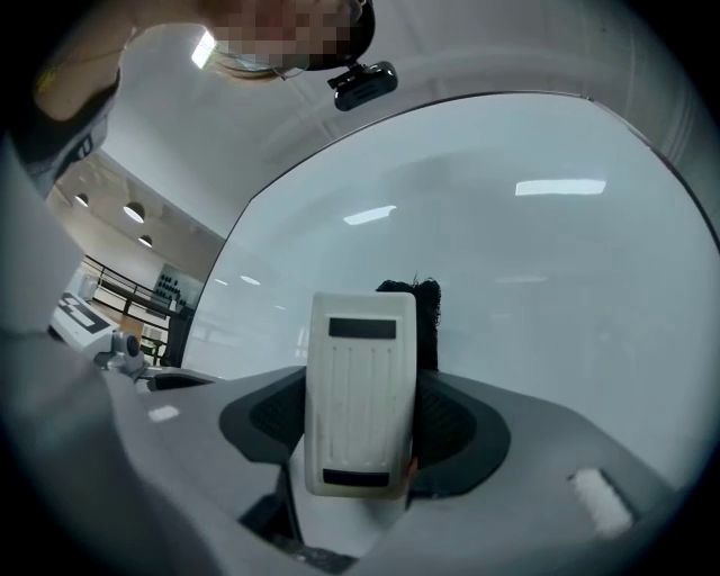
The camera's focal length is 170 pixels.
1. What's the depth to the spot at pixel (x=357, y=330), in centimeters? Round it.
approximately 8 centimeters
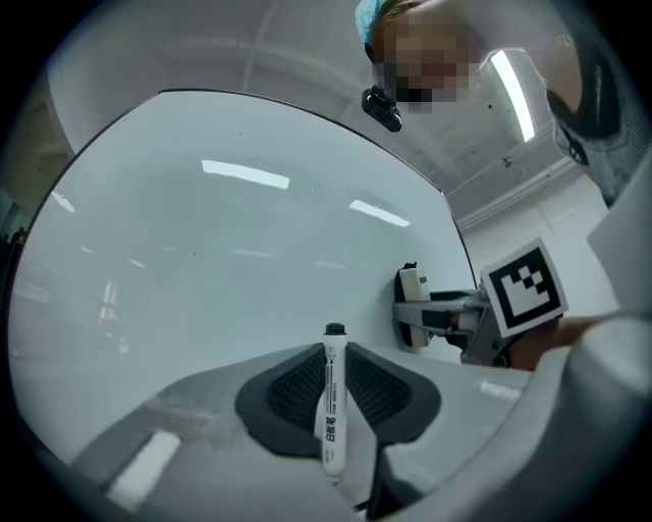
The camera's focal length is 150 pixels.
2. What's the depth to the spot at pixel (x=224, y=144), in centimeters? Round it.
approximately 18 centimeters
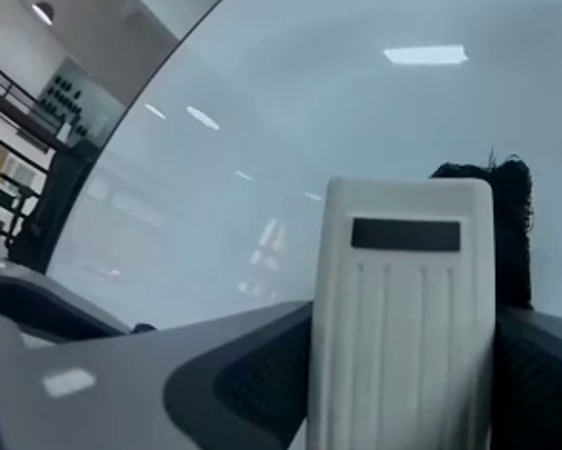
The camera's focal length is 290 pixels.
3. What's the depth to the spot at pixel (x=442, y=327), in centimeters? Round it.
approximately 7 centimeters
